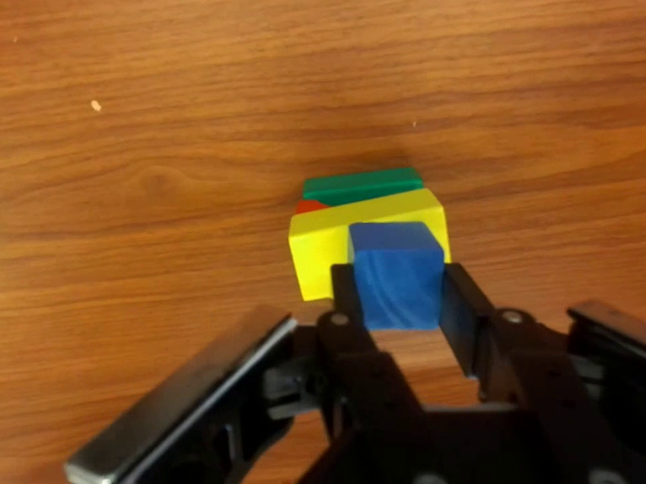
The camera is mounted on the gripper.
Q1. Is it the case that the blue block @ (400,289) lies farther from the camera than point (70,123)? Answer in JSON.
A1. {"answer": false}

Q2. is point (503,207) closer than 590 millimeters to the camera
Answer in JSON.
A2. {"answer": true}

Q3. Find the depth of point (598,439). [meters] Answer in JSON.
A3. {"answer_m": 0.078}

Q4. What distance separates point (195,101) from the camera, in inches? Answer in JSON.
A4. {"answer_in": 10.0}

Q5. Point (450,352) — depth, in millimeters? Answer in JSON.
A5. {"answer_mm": 306}

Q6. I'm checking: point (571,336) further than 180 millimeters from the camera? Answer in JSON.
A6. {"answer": false}

